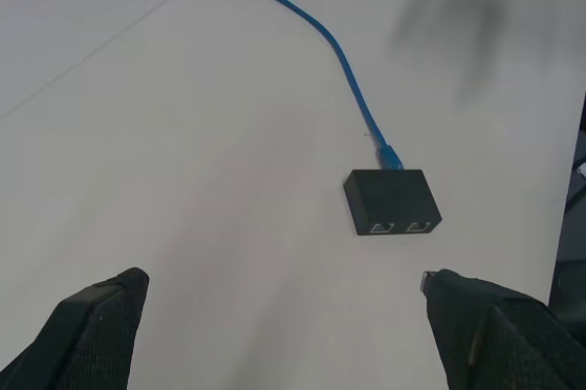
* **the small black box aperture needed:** 2 inches
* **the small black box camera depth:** 10 inches
